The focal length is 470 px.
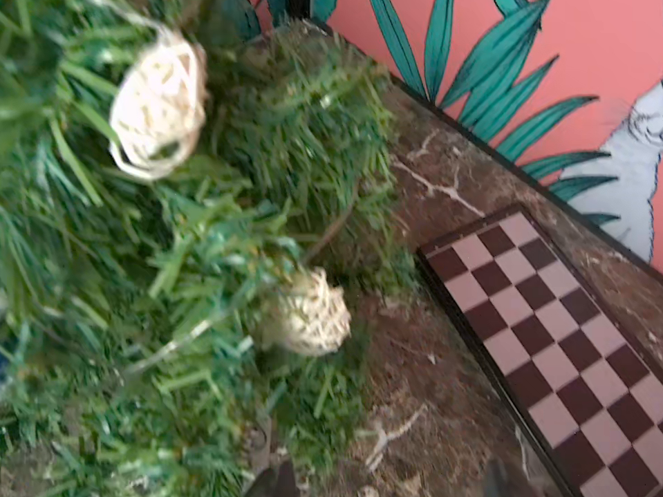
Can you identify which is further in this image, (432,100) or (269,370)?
(432,100)

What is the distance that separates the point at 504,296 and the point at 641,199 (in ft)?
0.727

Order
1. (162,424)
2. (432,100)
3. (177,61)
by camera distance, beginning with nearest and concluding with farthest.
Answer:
(177,61), (162,424), (432,100)

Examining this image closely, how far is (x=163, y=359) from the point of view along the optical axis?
159mm

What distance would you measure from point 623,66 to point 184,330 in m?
0.491

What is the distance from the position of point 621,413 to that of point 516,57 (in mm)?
374

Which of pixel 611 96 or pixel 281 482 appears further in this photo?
pixel 611 96

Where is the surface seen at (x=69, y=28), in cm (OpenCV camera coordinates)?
(-6.9, -5.5, 13.0)

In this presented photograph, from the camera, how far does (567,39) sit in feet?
1.538

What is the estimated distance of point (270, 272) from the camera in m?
0.150

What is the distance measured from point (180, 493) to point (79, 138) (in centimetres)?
11.8

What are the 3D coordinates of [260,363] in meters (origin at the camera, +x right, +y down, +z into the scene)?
(-0.026, 0.042, 0.188)

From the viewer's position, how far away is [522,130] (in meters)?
0.570

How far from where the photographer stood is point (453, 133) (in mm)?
595

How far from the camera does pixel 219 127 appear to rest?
0.165 m

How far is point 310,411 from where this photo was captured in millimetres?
215

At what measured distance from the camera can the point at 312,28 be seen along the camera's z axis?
69.6 cm

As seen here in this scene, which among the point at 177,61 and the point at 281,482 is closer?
the point at 281,482

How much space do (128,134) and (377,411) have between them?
1.097ft

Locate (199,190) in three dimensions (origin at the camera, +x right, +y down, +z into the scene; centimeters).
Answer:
(-4.1, -1.8, 15.4)

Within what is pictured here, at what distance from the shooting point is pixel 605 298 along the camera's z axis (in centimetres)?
47.5

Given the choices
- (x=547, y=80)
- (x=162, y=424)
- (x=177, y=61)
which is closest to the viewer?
(x=177, y=61)

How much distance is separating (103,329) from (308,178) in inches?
3.25
